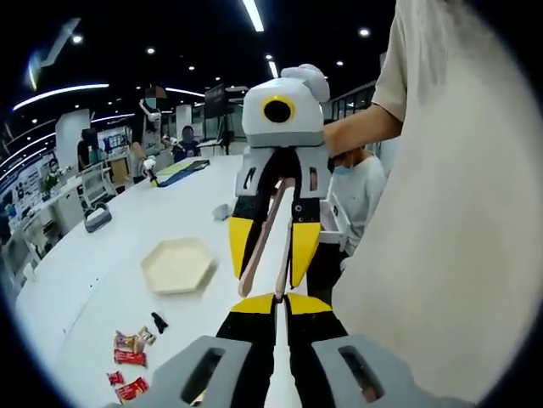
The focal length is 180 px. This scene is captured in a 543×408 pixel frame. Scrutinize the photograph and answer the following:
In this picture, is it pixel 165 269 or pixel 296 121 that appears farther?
pixel 165 269

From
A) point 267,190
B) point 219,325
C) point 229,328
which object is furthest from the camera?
point 219,325

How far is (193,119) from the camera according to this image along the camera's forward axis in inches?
189.89

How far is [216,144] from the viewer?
188.7 centimetres

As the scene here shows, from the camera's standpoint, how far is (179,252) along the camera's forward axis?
1.493ft

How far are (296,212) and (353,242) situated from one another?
2.651ft

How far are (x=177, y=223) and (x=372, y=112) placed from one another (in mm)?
688

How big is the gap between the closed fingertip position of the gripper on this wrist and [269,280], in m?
0.300

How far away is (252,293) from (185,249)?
0.248m

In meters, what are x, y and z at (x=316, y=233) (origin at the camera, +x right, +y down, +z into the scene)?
(0.028, 0.017, 0.124)

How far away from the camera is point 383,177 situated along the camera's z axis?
64.8 cm

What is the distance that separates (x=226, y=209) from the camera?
0.639m

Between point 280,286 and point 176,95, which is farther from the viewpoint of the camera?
point 176,95

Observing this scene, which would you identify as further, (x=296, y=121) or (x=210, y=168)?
(x=210, y=168)

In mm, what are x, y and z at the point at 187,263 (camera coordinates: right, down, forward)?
(-242, 144, 424)

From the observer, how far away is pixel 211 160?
1597 mm

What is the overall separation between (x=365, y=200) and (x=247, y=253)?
0.723m

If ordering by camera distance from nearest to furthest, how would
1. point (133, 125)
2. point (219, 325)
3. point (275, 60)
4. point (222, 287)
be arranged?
1. point (219, 325)
2. point (222, 287)
3. point (133, 125)
4. point (275, 60)

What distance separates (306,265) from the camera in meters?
0.119

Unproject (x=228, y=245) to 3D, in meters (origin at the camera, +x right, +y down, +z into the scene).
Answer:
(-0.144, 0.106, 0.512)

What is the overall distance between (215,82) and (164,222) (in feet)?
18.265

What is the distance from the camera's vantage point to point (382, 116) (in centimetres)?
25.6

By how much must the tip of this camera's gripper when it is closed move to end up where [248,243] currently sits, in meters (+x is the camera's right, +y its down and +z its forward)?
(-0.019, -0.025, 0.009)

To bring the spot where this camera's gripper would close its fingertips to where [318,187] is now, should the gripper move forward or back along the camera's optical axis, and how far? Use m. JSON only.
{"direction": "forward", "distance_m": 0.020}

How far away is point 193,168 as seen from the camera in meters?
1.305

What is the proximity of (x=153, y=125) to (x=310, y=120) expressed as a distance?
1.620 metres

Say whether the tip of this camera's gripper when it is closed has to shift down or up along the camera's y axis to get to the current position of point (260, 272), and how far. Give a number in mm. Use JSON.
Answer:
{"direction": "down", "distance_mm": 104}
